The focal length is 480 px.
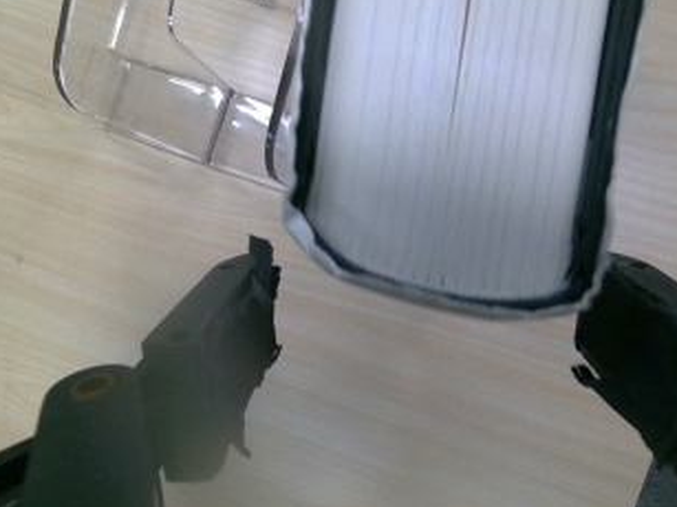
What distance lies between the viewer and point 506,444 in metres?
0.261

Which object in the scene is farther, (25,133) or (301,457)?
(25,133)

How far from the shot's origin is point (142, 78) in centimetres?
30.3

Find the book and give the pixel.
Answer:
(459, 131)

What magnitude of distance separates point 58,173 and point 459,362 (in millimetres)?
272

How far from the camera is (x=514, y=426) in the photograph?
10.22 inches

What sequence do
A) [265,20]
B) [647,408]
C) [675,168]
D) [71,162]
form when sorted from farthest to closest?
1. [71,162]
2. [265,20]
3. [675,168]
4. [647,408]

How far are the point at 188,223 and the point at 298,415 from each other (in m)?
0.132

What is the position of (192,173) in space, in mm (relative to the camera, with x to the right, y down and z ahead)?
(-86, -48, 297)

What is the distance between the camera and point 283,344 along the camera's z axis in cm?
28.7

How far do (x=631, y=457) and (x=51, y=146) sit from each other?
0.390 meters

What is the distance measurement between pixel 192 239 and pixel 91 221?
68 millimetres

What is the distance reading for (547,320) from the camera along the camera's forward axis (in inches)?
10.06

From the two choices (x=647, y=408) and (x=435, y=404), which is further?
(x=435, y=404)

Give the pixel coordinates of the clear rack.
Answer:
[155,73]

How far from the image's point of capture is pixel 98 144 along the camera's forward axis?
310 mm

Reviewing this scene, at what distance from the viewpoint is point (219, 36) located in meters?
0.292

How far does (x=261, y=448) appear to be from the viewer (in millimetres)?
292

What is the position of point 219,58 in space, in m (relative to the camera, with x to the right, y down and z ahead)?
(-0.070, -0.116, 0.292)
